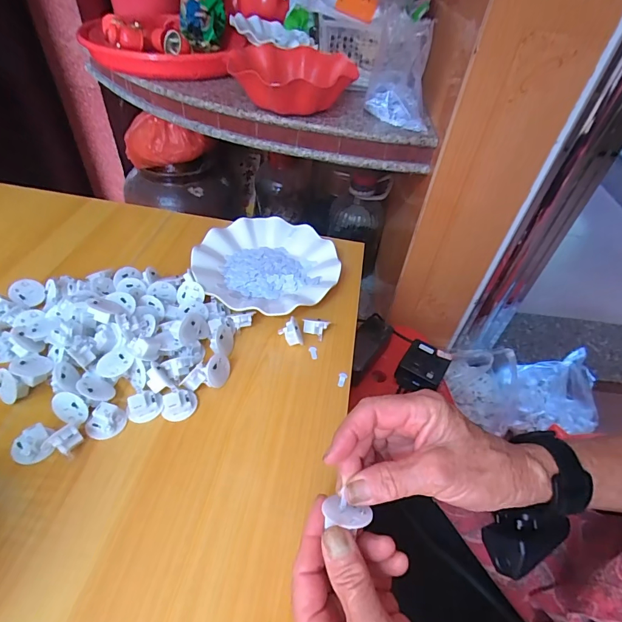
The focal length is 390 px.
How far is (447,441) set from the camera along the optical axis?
25.5 cm

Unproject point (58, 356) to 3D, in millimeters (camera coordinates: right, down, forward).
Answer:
(-241, 44, 373)

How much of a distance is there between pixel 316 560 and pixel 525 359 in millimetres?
1022

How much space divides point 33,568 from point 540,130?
0.81 meters

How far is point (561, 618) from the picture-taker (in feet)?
0.95

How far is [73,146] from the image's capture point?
43.13 inches

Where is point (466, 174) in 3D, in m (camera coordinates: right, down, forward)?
(0.258, -0.226, 0.647)

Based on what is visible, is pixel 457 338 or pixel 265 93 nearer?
pixel 265 93

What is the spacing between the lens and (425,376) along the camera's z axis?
2.161 ft

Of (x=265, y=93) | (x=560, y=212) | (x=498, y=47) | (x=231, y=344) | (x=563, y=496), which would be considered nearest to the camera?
(x=563, y=496)

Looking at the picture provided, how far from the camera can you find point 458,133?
1.914 ft

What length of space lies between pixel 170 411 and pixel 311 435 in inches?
5.17

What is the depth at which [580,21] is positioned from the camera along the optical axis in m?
0.49

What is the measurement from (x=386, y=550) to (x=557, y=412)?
850mm

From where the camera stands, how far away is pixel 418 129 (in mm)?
671

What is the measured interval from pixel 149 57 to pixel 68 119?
460 millimetres

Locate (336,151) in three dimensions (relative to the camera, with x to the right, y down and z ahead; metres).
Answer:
(0.045, -0.285, 0.699)

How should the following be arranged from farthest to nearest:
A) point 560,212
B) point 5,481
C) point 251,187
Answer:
point 251,187, point 560,212, point 5,481

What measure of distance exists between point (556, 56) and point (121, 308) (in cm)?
63.6

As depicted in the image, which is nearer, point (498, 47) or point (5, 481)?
point (5, 481)

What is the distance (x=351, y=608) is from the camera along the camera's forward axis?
221mm

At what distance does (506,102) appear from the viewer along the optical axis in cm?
57.3

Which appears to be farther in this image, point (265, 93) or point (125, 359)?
point (265, 93)
